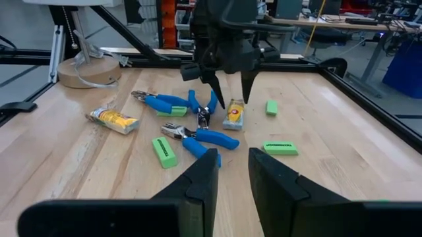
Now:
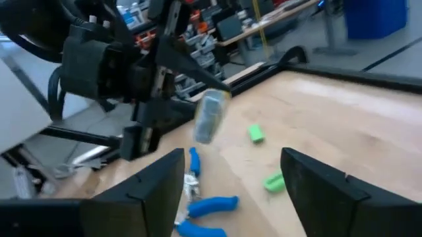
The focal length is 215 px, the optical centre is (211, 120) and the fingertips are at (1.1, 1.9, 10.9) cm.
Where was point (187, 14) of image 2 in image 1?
out of view
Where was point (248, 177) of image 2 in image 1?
[252, 135]
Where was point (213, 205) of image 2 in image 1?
[217, 138]
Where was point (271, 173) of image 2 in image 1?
[271, 140]
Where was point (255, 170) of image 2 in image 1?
[259, 132]
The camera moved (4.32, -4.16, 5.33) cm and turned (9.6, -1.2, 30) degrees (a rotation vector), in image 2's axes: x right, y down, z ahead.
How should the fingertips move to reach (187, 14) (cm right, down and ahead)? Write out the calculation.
In image 1: out of view, so can't triangulate
Depth by eye ≈ 23.4 cm
Right of the camera ≈ -2.7 cm
Down from the camera ≈ -11.7 cm
From the fingertips = (right, down, depth) - fingertips = (-2.7, -11.7, 23.4) - (1.1, 1.9, 10.9) = (-3.8, -13.6, 12.5) cm
Would the fingertips close on that exact spot? no
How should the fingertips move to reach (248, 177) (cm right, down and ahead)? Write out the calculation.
In image 1: (252, 135)
Lens distortion: small
Without the rotation = (252, 135) rotated by (-9.6, 1.2, -30) degrees = (269, 146)
Parallax in y = 146 - 177 = -31 px
Pixels from centre = 146 - 120 = 26 px
Depth = (focal length · move down - pixels from centre · move ahead) / parallax = (215 · (-4.16) - 26 · 5.33) / (-31) = (-894.4 - 138.58) / (-31) = -1032.98 / (-31) = 33.3 cm
Right of the camera = (x - centre x) · depth / focal length = (248 - 211) · 33.3 / 215 = 5.7 cm
Down from the camera = (y - centre y) · depth / focal length = (177 - 120) · 33.3 / 215 = 8.8 cm
From the fingertips = (right, down, depth) - fingertips = (5.7, 8.8, 33.3) - (1.1, 1.9, 10.9) = (4.6, 6.9, 22.4) cm
Would the fingertips close on that exact spot? no
